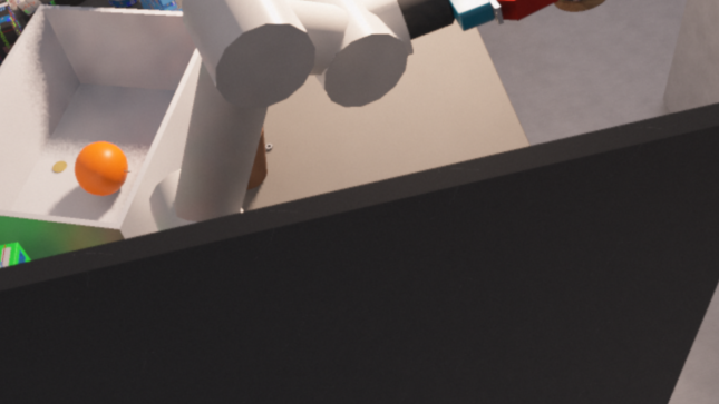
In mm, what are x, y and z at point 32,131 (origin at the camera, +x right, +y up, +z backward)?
(-517, 111, -1337)

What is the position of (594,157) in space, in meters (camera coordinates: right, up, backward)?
(0.163, 0.031, -0.597)

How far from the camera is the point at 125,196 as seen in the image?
1293 millimetres

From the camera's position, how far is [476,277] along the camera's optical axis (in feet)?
2.259

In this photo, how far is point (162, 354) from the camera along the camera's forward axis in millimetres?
682

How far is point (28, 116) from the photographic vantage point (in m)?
1.321

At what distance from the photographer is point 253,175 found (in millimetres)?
1255

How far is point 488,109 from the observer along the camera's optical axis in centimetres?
132.7

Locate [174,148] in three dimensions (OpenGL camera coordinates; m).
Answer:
(-0.256, 0.074, -1.174)

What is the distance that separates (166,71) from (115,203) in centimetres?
24.5

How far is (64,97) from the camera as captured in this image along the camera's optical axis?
1.414m

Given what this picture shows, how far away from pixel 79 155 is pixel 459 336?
2.391 feet

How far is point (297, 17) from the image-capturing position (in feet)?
2.889

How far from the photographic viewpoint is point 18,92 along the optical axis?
128.9 cm
